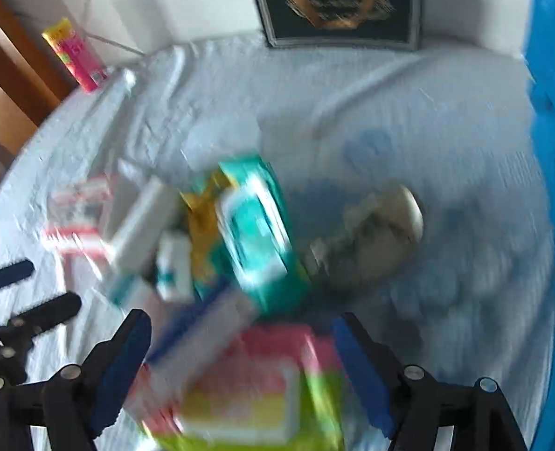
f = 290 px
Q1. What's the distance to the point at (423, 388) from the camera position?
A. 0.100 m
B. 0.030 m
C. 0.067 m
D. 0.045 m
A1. C

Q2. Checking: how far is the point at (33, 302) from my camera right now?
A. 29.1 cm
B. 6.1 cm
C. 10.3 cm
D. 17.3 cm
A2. A

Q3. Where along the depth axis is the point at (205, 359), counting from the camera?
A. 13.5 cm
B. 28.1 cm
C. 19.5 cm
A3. C

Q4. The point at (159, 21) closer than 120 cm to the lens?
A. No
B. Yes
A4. B

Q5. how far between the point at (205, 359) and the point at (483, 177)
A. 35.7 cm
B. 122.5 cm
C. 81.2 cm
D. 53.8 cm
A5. A

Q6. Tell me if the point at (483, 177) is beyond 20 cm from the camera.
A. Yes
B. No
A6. A

